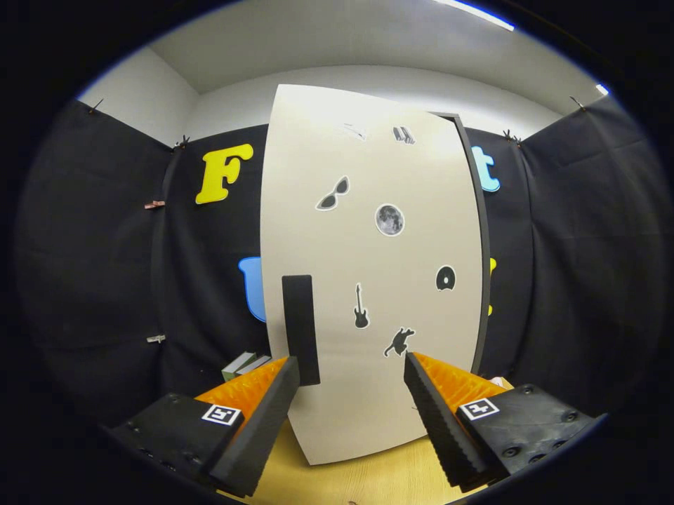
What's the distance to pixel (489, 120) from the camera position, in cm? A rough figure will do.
89 cm
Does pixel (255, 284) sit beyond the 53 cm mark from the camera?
Yes
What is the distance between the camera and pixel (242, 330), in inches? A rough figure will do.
34 in
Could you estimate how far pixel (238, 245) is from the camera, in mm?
869 mm
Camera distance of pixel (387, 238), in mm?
302 mm
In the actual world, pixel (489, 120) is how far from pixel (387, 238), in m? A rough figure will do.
1.31 m
